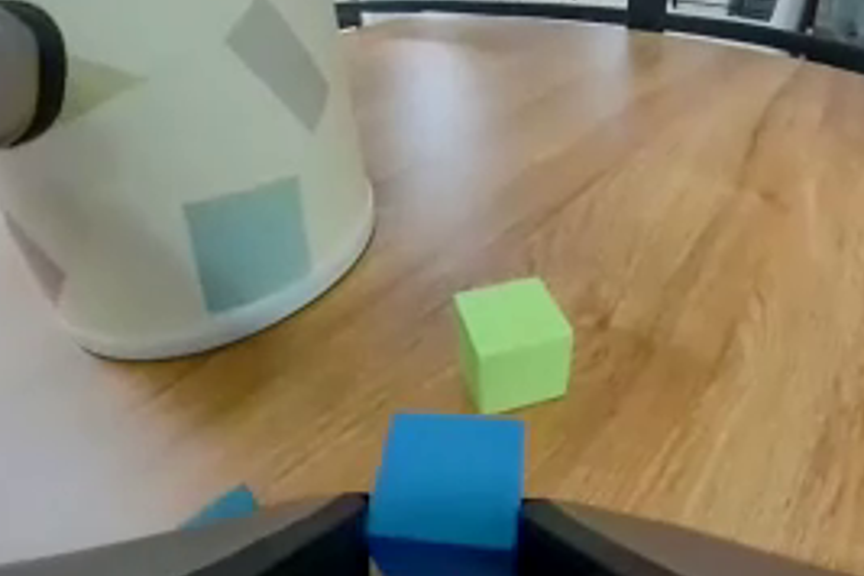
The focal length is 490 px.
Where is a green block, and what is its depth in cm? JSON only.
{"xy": [516, 344], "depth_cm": 14.0}
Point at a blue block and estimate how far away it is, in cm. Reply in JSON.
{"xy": [448, 487], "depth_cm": 9.6}
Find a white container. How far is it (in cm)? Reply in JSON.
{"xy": [166, 72], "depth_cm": 13.9}
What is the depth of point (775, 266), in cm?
20.7
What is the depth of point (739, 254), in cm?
21.8
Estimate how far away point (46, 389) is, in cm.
17.8
